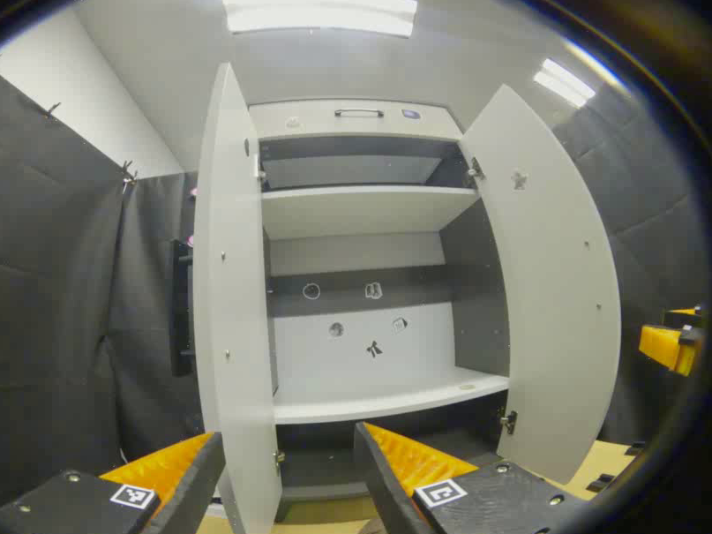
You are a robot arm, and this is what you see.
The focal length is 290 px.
Where along the depth axis is the point at (72, 223), counting from the camera, in centimetres? Return JSON.
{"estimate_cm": 64}

Could you work out the distance between the point at (55, 243) and the point at (93, 231), in centimetres? Return JSON.
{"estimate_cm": 17}

What is the distance between the camera and the point at (32, 299), in centimetres? Return JSON.
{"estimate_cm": 40}

What's the length of the vector from the point at (32, 299) to the point at (143, 298), in centimetres? Return JSON.
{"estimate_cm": 39}

Distance of the point at (55, 243) from the lens, in centimetres? Return JSON.
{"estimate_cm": 54}

What is the distance between the camera and the point at (143, 298), in centimetres? Return JSON.
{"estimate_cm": 70}

